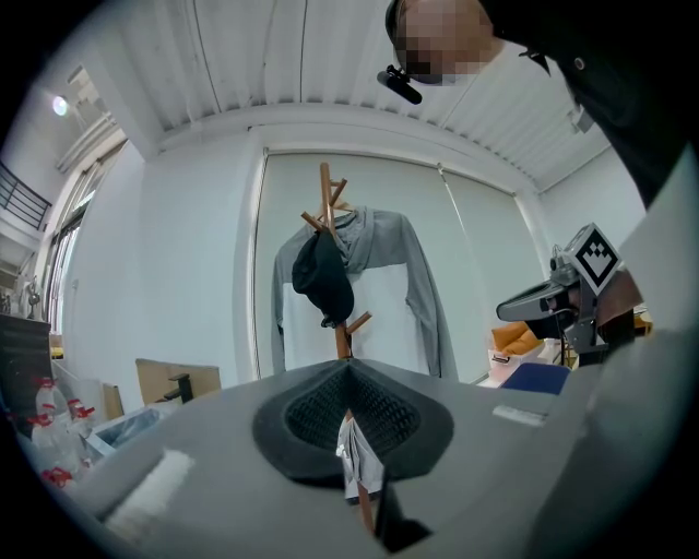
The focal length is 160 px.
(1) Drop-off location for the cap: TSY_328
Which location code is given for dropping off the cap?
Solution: The drop-off location is TSY_328.
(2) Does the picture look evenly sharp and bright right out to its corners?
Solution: No, it's a wide fisheye-style view whose corners fade to black.
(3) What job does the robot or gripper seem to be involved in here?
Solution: It seems to be about handling clothing on a wooden stand, perhaps hanging up or taking down a dark cap.
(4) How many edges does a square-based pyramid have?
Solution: Eight edges
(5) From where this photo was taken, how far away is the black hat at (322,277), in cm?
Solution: 34.3 cm, roughly.
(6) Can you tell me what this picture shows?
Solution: A fisheye view of a white-walled room shows a wooden stand holding a grey and white garment and a dark cap, with a person leaning in at the top right and plastic bottles with red caps at the lower left.
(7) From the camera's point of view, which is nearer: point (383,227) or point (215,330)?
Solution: Point (383,227) is nearer.
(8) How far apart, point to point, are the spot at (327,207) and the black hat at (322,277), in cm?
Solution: Looks like 26.3 cm.
